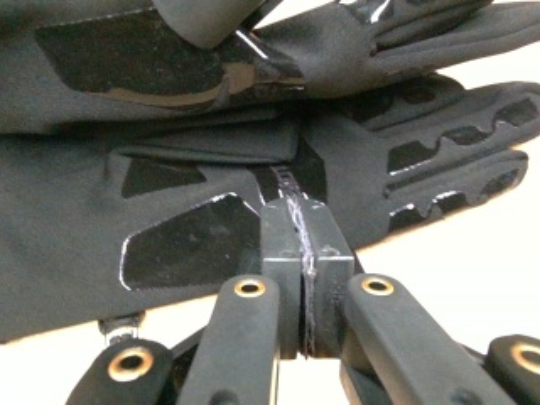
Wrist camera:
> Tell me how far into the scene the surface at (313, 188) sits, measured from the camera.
Somewhere near 13.1 centimetres.
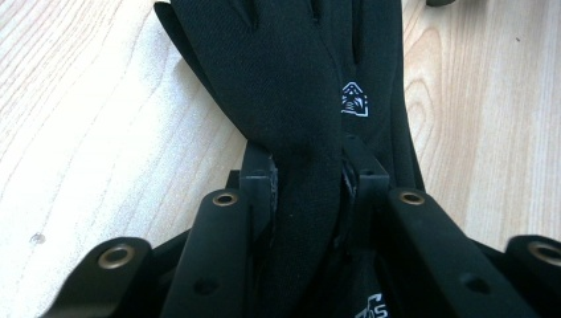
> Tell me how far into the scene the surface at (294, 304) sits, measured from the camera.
Somewhere near 8.8 centimetres.
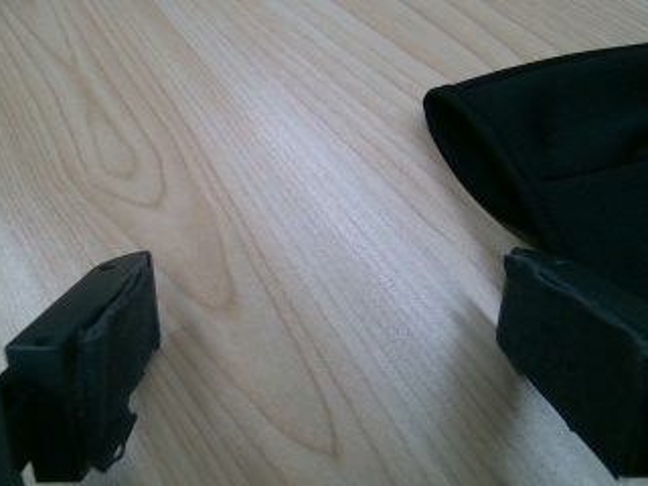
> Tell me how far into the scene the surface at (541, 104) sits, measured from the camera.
Somewhere near 11.6 centimetres.
